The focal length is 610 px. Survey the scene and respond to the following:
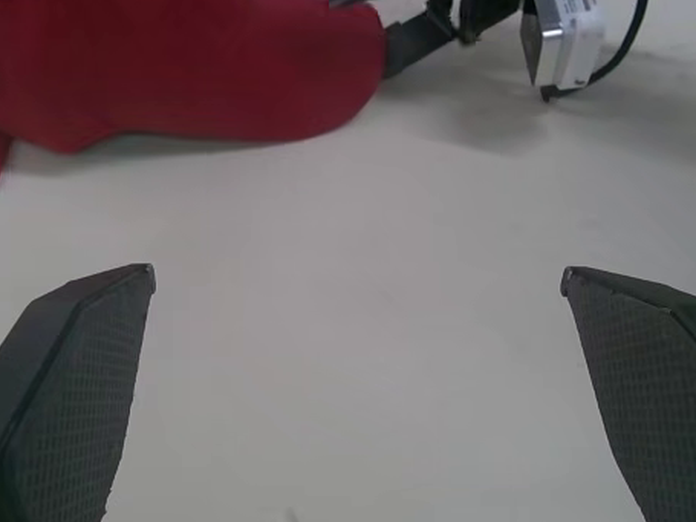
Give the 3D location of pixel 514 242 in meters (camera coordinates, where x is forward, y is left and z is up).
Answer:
(0.269, -0.073, 0.008)

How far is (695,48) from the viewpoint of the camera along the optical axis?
401mm

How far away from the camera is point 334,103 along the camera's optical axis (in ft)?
1.032

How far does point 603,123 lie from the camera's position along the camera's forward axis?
0.334 meters

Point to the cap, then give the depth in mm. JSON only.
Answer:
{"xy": [121, 23], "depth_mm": 260}

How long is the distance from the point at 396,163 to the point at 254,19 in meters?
0.102

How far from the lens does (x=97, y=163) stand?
282 mm

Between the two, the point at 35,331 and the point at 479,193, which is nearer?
the point at 35,331

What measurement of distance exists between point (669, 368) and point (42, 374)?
7.3cm

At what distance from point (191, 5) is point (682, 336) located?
263 millimetres

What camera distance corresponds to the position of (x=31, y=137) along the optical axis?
0.274m

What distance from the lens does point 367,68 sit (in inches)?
12.80

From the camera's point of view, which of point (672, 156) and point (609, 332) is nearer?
point (609, 332)

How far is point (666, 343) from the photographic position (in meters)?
0.076

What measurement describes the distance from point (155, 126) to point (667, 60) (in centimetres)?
31.8

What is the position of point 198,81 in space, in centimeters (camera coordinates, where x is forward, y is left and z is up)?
(28.5, 7.3, 8.7)

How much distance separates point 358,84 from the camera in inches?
12.69

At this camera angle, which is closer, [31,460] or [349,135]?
[31,460]
